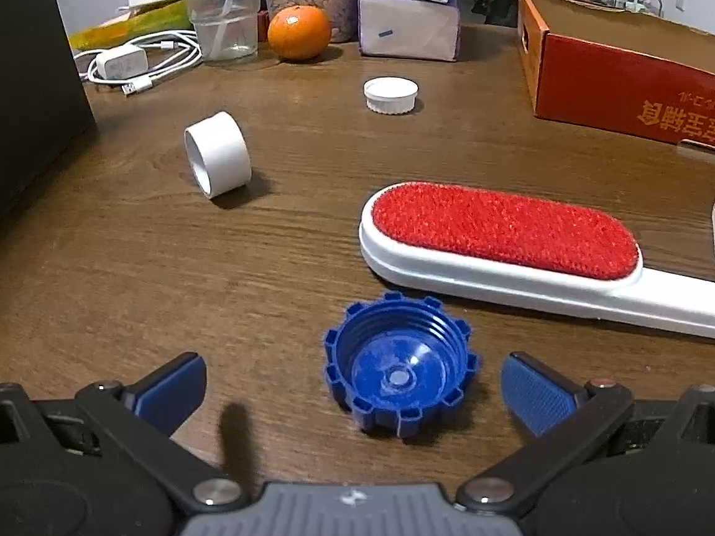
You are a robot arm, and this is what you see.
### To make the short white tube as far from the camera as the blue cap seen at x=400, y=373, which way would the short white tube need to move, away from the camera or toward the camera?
Toward the camera

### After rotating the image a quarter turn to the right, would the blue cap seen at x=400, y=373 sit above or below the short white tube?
Below

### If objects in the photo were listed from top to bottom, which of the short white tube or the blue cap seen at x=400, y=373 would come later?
The blue cap

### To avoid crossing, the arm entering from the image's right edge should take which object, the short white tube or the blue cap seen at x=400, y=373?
The blue cap

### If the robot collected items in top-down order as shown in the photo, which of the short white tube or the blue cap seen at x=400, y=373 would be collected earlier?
The short white tube

